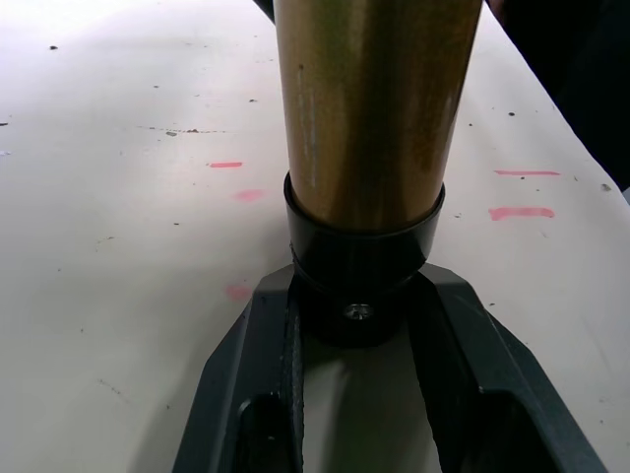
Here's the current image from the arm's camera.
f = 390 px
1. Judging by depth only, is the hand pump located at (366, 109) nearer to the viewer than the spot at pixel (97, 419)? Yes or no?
Yes
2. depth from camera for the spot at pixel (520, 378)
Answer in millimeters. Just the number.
59
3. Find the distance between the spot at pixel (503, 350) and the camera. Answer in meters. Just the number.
0.062
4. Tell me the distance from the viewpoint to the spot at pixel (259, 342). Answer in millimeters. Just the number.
64
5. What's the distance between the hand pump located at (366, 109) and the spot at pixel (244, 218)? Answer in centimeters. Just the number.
7.1
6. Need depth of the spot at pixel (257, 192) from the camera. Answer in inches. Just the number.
5.0
